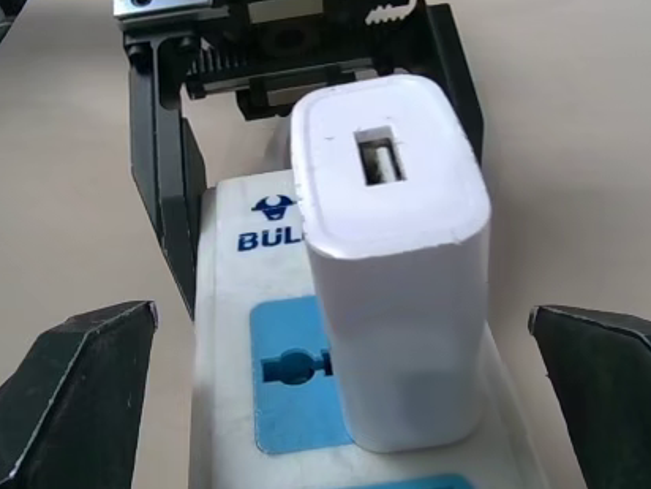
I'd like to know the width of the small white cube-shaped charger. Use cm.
2.1
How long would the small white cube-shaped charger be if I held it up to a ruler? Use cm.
5.6
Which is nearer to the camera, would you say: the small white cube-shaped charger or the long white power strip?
small white cube-shaped charger
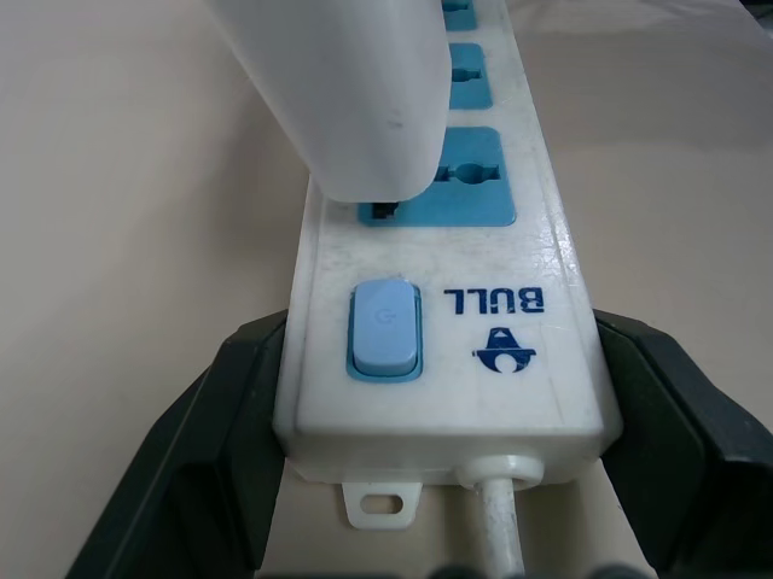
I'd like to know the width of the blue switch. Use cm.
1.3
